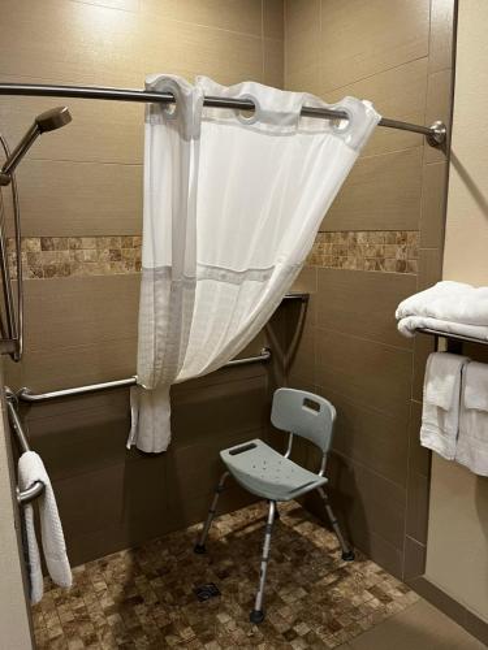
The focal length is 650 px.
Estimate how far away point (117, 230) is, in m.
2.542
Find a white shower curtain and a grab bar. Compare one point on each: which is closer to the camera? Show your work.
White shower curtain: at (225, 226), depth ≈ 201.8 cm
Grab bar: at (121, 384), depth ≈ 256.2 cm
Depths: 201.8 < 256.2
Closer: white shower curtain
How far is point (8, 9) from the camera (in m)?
2.246
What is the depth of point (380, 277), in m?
2.473
